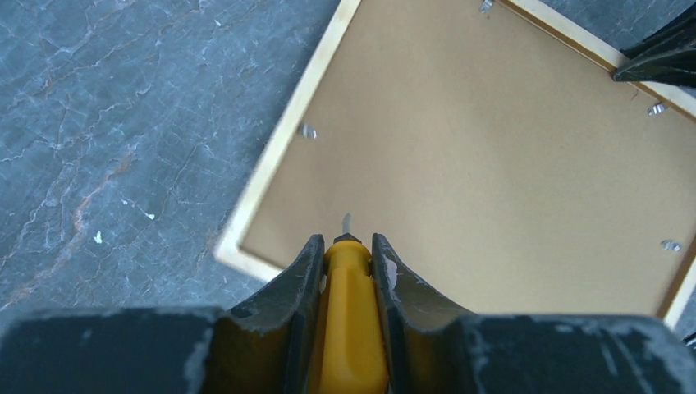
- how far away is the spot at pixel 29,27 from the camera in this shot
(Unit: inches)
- about 11.4 inches
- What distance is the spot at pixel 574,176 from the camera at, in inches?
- about 13.5 inches
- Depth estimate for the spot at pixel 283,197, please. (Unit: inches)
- about 12.4 inches
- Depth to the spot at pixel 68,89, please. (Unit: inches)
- about 11.7 inches
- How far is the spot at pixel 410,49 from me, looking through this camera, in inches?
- about 12.6 inches
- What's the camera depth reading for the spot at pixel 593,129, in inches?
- about 13.5 inches
